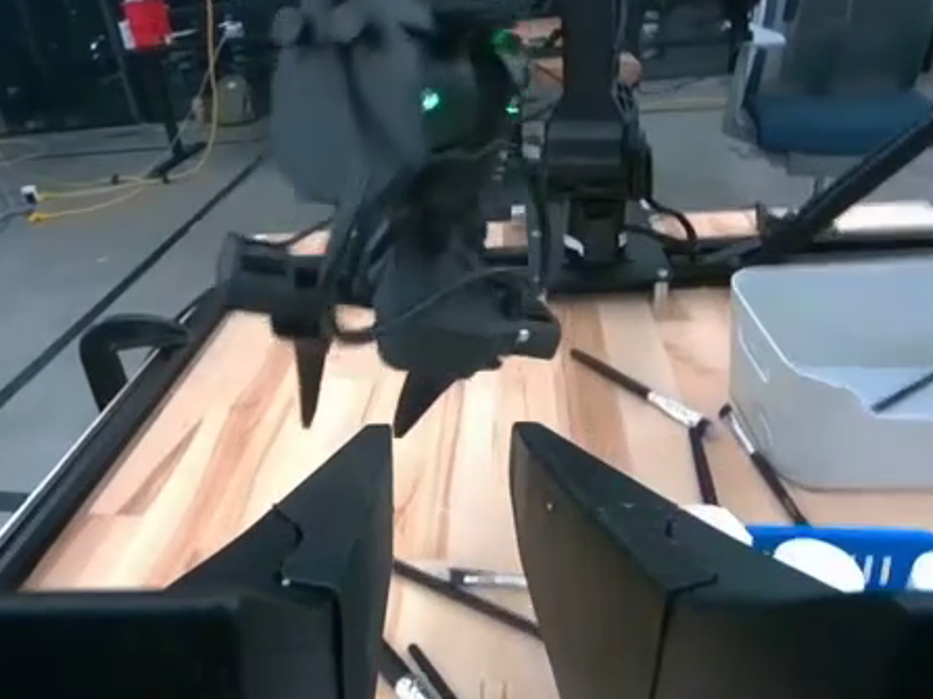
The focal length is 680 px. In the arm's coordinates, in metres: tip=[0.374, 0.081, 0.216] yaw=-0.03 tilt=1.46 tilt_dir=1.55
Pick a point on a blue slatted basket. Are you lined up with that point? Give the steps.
Blue slatted basket: pixel (883, 549)
Spot straight below the gripper: below the image
Gap right in the image ≈ 0.179 m
Gap up in the image ≈ 0.128 m
Image right, in the arm's axes = (cos(yaw), sin(yaw)) = (cos(-0.03), sin(-0.03)) = (1.000, -0.030)
Image up, in the arm's axes = (-sin(yaw), cos(yaw)) = (0.030, 1.000)
Move = gap right × image right + gap up × image up = 0.179 × (1.000, -0.030) + 0.128 × (0.030, 1.000) = (0.183, 0.123) m
Goal = tip + move = (0.374, 0.081) + (0.183, 0.123) = (0.557, 0.204) m
Distance to move = √(0.183² + 0.123²) = 0.220 m
Lined up (within 0.02 m)? 0.220 ≥ 0.02, so no
